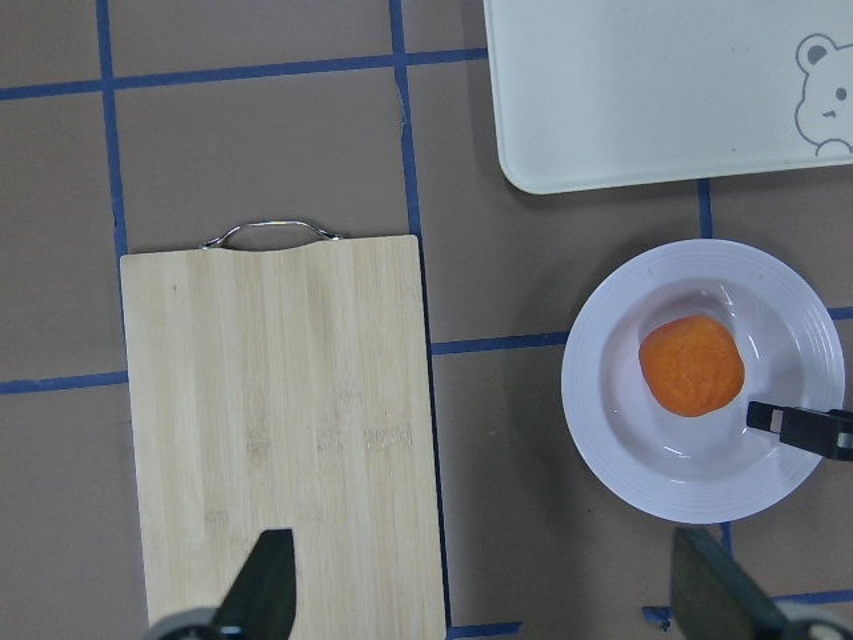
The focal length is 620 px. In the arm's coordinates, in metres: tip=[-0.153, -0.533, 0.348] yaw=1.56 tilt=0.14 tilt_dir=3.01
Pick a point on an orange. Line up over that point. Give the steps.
Orange: at (691, 363)
Where the gripper would land: (442, 400)
Error right in the picture ≈ 0.181 m
Error up in the picture ≈ 0.031 m
Picture right, in the arm's axes = (cos(yaw), sin(yaw)) = (cos(1.56), sin(1.56)) = (0.011, 1.000)
Picture up, in the arm's axes = (-sin(yaw), cos(yaw)) = (-1.000, 0.011)
Move = error right × picture right + error up × picture up = 0.181 × (0.011, 1.000) + 0.031 × (-1.000, 0.011) = (-0.029, 0.181) m
Target = tip + move = (-0.153, -0.533) + (-0.029, 0.181) = (-0.182, -0.352) m
Length of the move = √((-0.029)² + 0.181²) = 0.183 m
Already lined up (within 0.02 m)? 0.183 ≥ 0.02, so no
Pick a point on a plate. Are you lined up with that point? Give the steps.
Plate: at (703, 470)
Where the gripper would land: (442, 400)
Error right in the picture ≈ 0.211 m
Error up in the picture ≈ -0.058 m
Picture right, in the arm's axes = (cos(yaw), sin(yaw)) = (cos(1.56), sin(1.56)) = (0.011, 1.000)
Picture up, in the arm's axes = (-sin(yaw), cos(yaw)) = (-1.000, 0.011)
Move = error right × picture right + error up × picture up = 0.211 × (0.011, 1.000) + (-0.058) × (-1.000, 0.011) = (0.060, 0.210) m
Target = tip + move = (-0.153, -0.533) + (0.060, 0.210) = (-0.093, -0.323) m
Length of the move = √(0.060² + 0.210²) = 0.218 m
Lined up (within 0.02 m)? 0.218 ≥ 0.02, so no
